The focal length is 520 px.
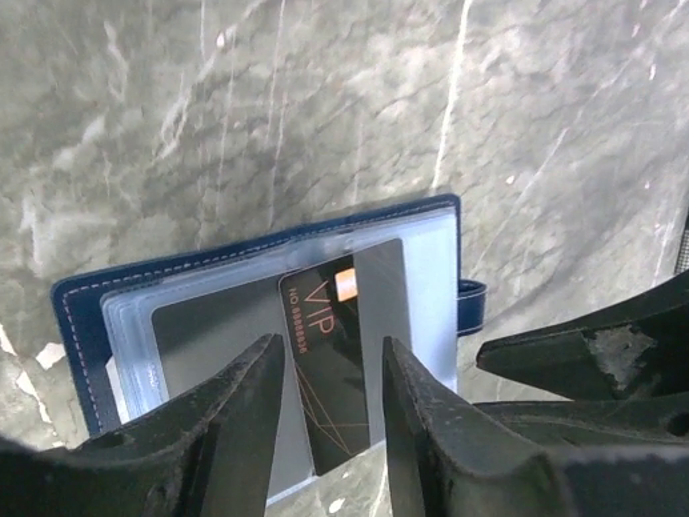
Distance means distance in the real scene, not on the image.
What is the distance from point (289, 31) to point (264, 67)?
0.049 ft

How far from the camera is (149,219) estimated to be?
0.159 metres

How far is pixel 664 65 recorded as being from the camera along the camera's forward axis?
0.305 m

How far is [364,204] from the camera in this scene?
0.668 ft

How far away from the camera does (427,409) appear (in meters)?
0.089

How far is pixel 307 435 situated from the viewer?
0.637ft

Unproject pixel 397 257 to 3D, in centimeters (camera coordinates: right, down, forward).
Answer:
(2.0, 0.0, 20.0)

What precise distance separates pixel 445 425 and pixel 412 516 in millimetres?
15

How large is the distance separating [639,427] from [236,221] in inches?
5.77

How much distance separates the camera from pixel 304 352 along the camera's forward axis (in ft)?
0.608

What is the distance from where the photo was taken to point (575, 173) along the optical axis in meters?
0.278

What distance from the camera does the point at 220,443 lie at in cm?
8.2

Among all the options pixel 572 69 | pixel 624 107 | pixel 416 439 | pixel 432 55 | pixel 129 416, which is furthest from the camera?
pixel 624 107

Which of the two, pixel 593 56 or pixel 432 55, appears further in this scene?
pixel 593 56

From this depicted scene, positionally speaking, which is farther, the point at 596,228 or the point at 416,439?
the point at 596,228

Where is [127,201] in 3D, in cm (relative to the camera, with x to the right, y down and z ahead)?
(-6.4, -1.6, 15.5)

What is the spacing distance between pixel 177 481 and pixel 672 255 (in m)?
0.399

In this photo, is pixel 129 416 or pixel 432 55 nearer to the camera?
pixel 129 416

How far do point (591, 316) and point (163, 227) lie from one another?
169mm

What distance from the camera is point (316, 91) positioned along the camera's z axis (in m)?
0.182

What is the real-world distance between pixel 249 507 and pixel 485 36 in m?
0.201

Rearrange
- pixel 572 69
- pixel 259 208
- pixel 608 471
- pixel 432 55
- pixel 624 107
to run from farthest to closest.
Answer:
pixel 624 107 > pixel 572 69 > pixel 432 55 > pixel 259 208 > pixel 608 471

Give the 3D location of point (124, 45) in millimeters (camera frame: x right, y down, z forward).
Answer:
(-60, -58, 146)
